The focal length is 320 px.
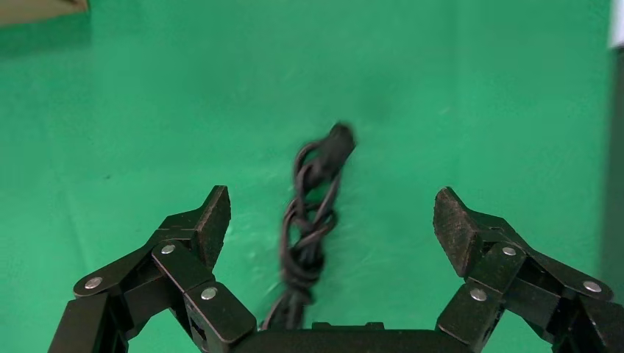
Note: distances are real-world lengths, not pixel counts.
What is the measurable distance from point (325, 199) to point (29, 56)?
0.275 m

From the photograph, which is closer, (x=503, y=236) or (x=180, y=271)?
(x=180, y=271)

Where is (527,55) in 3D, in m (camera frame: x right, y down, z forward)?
(0.168, -0.097, 0.247)

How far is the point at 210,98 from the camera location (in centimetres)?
26.5

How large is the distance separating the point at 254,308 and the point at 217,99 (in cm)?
19.2

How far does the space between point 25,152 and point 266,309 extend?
259 millimetres

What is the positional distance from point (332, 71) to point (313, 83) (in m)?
0.018

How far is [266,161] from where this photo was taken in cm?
27.3

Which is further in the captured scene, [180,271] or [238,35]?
[238,35]

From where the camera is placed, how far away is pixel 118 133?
0.274 metres

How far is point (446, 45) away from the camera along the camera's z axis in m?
0.248

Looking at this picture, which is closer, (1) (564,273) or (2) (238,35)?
(1) (564,273)

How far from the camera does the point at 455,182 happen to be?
0.883 feet

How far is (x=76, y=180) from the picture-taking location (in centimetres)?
28.5

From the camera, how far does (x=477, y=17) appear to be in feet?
0.798

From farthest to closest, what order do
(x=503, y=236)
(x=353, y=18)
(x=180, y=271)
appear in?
(x=353, y=18), (x=503, y=236), (x=180, y=271)

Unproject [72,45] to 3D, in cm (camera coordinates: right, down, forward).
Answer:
(-19.8, -11.2, 26.2)

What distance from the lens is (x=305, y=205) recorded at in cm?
27.1

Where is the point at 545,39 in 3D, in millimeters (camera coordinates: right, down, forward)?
(179, -109, 244)

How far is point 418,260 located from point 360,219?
64mm

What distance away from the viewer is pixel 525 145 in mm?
260

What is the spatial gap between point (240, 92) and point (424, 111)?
15.1 cm

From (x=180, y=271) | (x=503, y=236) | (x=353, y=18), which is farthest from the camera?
(x=353, y=18)
